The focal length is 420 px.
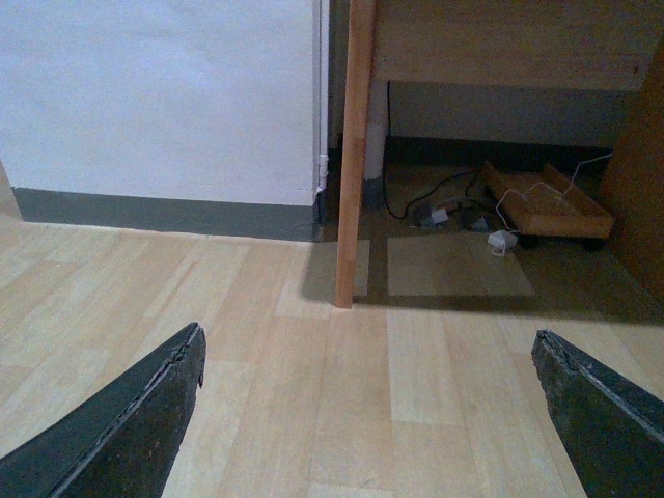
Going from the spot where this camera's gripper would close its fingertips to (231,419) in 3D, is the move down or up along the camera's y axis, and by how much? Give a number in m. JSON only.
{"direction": "down", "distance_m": 0.247}

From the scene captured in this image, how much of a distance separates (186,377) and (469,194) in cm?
147.6

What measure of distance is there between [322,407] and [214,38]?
0.782m

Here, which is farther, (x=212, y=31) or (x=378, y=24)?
(x=212, y=31)

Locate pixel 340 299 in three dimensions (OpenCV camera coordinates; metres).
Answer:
(0.020, 0.096, 0.893)

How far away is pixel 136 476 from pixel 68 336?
90.0 centimetres

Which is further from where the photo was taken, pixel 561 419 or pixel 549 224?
pixel 549 224

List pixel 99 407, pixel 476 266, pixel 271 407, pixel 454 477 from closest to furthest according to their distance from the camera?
pixel 99 407, pixel 454 477, pixel 271 407, pixel 476 266

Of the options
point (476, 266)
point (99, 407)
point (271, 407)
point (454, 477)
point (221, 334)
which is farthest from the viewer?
point (476, 266)

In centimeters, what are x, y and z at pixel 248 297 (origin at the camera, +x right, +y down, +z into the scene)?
(-18.9, 9.7, 94.3)

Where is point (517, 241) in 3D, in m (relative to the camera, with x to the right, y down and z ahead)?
(0.525, -0.038, 1.168)

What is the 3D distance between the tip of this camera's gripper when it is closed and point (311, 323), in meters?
0.787

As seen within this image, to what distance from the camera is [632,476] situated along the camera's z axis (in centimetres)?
7.2

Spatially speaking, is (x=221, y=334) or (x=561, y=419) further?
(x=221, y=334)

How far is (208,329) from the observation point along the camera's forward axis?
2.793ft

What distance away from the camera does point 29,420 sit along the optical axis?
65.5 cm

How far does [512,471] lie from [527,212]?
0.771m

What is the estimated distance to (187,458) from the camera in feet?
2.006

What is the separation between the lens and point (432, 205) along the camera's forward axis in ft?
4.475

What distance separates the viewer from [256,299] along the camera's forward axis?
93.8 centimetres

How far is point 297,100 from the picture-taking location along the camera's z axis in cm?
94.7

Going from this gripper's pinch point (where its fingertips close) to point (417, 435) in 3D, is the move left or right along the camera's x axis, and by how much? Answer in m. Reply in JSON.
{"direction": "right", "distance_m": 0.127}

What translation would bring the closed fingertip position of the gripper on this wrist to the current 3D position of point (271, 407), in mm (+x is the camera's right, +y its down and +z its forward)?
(-110, 235, 593)

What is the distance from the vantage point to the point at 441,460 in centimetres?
61.7

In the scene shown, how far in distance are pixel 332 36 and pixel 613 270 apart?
93.9cm

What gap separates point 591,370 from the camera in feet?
0.270

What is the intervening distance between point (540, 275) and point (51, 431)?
1148 millimetres
